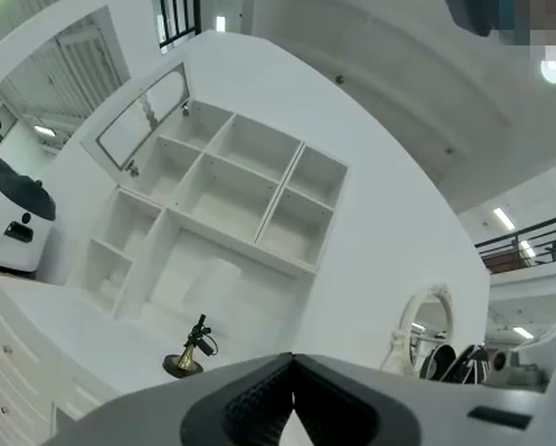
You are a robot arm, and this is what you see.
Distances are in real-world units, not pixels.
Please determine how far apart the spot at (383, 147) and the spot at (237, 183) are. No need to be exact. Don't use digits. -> one hundred thirty-one centimetres
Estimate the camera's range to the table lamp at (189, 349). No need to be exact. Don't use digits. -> fifty-one centimetres
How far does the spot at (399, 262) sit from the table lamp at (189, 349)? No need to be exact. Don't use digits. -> one hundred twenty-seven centimetres
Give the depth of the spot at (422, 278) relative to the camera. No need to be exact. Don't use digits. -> one hundred thirteen centimetres
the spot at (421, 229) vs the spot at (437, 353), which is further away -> the spot at (421, 229)
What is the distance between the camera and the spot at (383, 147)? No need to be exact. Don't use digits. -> one hundred fifty-five centimetres
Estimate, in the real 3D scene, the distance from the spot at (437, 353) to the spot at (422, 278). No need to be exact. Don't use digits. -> fifty-three centimetres
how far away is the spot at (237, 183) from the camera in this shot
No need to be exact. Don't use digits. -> one hundred six centimetres
